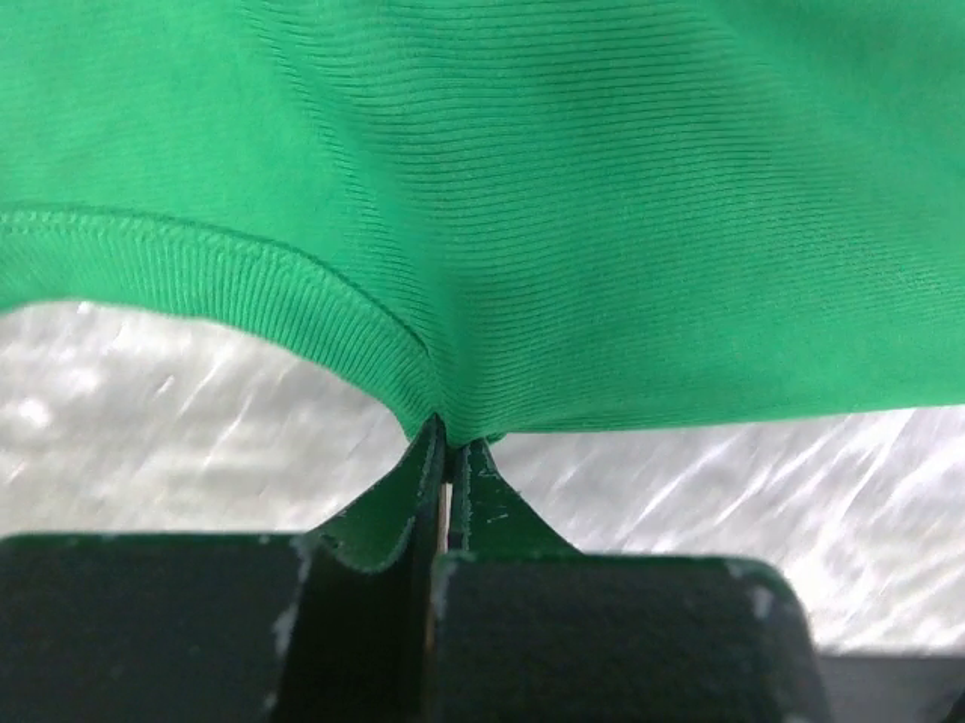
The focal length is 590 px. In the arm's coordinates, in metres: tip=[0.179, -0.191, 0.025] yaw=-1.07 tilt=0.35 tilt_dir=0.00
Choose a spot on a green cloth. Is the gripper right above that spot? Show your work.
Green cloth: pixel (523, 214)
Going straight down, the gripper lands at: (448, 395)
Offset right in the image ≈ 0.017 m
Offset up in the image ≈ 0.052 m
Image right, in the arm's axes = (cos(yaw), sin(yaw)) = (cos(-1.07), sin(-1.07)) = (0.480, -0.877)
Image up, in the arm's axes = (-sin(yaw), cos(yaw)) = (0.877, 0.480)
Move = offset right × image right + offset up × image up = 0.017 × (0.480, -0.877) + 0.052 × (0.877, 0.480) = (0.054, 0.010) m
Goal = tip + move = (0.179, -0.191) + (0.054, 0.010) = (0.233, -0.181) m
Length of the move = √(0.054² + 0.010²) = 0.055 m
Lined up (within 0.02 m)? 0.055 ≥ 0.02, so no
